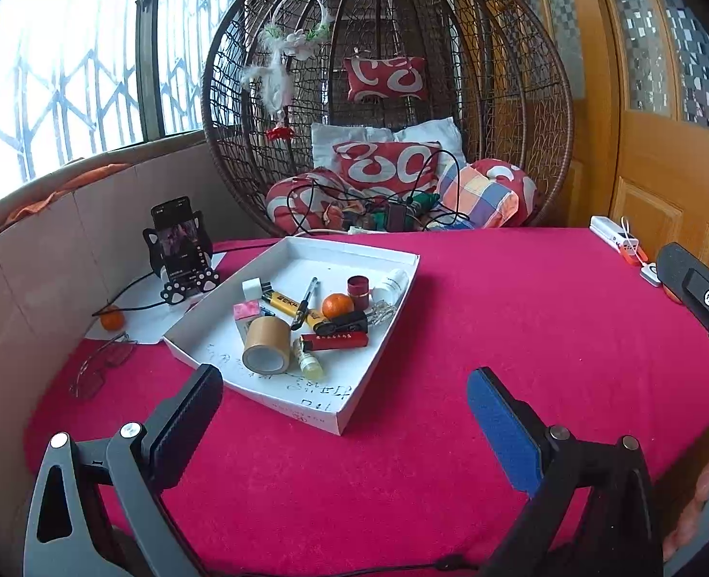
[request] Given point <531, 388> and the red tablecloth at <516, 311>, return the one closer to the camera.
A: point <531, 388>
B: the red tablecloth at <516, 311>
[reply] A: point <531, 388>
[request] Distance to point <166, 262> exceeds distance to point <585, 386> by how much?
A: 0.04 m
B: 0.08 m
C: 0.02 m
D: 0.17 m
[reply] D: 0.17 m
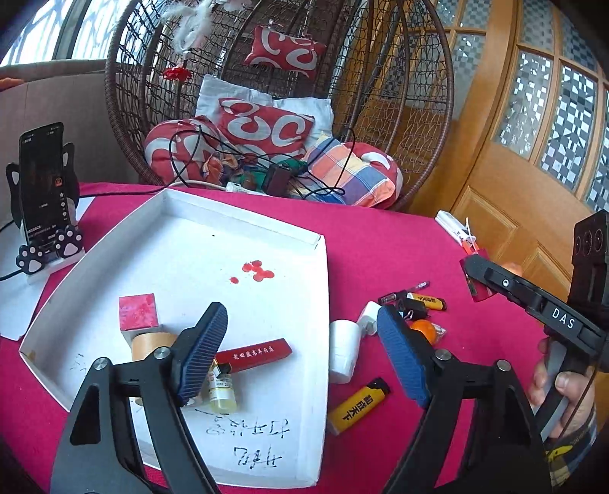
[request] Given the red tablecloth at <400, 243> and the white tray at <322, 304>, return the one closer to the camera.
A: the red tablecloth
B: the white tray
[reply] B: the white tray
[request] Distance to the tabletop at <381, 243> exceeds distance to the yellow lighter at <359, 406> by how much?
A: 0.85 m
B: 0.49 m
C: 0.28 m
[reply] C: 0.28 m
